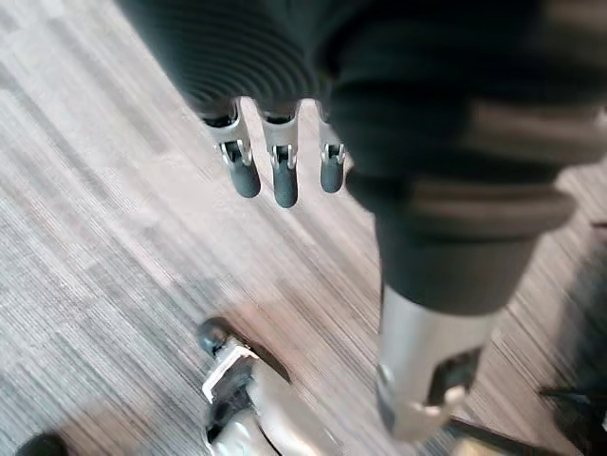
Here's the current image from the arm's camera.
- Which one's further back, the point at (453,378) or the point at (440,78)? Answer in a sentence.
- In this photo, of the point at (453,378) and the point at (440,78), the more distant one is the point at (453,378).
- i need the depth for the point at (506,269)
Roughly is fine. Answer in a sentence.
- The distance between the lens and the point at (506,269) is 0.06 meters.
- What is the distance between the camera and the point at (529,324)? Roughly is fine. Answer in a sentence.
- The depth of the point at (529,324) is 0.71 meters.
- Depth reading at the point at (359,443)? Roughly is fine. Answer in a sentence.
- The distance from the camera to the point at (359,443) is 0.52 meters.
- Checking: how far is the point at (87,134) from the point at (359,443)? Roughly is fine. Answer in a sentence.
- Between the point at (87,134) and the point at (359,443), the distance is 0.74 meters.
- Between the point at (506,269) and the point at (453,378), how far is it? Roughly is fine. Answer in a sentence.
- As the crow flies, the point at (453,378) to the point at (506,269) is 0.04 meters.
